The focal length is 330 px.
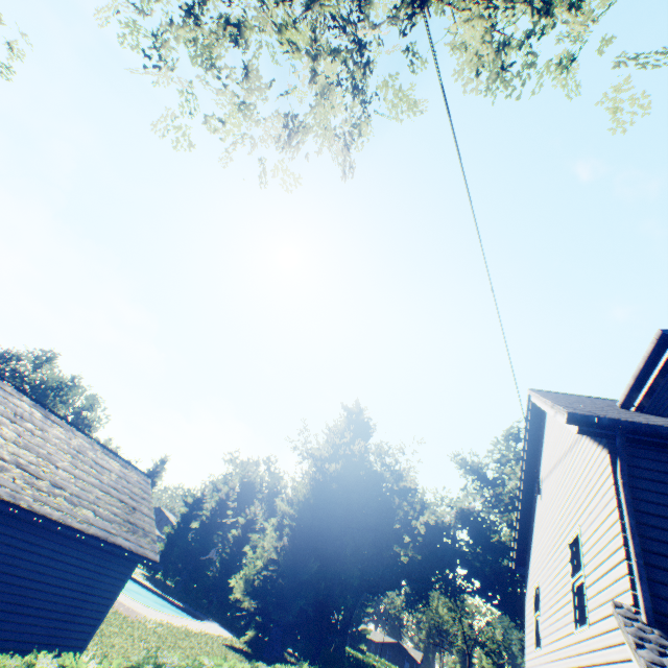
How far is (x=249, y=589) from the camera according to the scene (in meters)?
30.2

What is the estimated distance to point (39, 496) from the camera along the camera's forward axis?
28.0ft

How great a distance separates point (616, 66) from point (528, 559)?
46.9ft

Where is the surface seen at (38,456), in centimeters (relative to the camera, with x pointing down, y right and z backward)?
(339, -817, -922)

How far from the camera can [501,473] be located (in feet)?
152

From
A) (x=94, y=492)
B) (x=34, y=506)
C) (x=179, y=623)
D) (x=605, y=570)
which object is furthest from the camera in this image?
(x=179, y=623)

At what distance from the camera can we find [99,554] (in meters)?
9.95

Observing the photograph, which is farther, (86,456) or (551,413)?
(86,456)

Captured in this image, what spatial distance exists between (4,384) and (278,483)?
65.3 metres

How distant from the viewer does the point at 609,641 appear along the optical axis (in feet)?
15.2

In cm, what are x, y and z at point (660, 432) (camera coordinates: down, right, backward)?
(146, 481, -493)

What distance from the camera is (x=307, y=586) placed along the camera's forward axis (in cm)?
2938

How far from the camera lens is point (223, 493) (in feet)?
164

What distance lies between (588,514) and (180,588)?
5226 cm

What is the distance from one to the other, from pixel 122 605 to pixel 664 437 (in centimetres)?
3004

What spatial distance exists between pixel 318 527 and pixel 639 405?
30.6 m

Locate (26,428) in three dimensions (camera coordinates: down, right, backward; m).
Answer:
(2.66, -8.65, -9.40)

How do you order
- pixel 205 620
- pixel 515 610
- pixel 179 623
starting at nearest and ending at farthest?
pixel 179 623 → pixel 205 620 → pixel 515 610

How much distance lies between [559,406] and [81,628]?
14056mm

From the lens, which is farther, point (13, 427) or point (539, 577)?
point (539, 577)

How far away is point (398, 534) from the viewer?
162 ft

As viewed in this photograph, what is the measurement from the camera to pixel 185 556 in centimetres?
4409

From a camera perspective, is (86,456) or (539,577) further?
(86,456)
